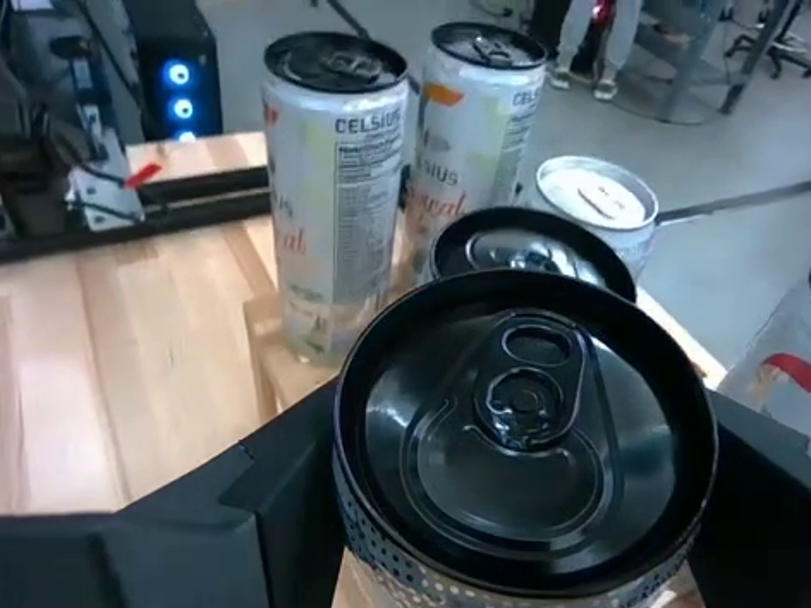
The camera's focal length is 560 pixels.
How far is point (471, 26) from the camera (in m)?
0.271
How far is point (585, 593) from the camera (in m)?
0.069
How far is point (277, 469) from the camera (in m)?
0.068
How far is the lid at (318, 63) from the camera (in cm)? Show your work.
Real size ≈ 5.4 cm
Opposite edges: (265, 63), (406, 63)
Size in the image = 406 − 265 = 141 px
Distance from the camera = focal length × real size / size in the image = 560 × 5.4 / 141 = 21.4 cm
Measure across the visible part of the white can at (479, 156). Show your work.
Real size ≈ 5.2 cm
Opposite edges: (416, 149), (520, 162)
Size in the image = √((520 − 416)² + (162 − 149)²) = 105 px
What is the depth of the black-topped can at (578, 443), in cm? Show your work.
Real size ≈ 5.5 cm
Opposite edges: (335, 443), (715, 443)
Size in the image = 715 − 335 = 380 px
Distance from the camera = focal length × real size / size in the image = 560 × 5.5 / 380 = 8.1 cm
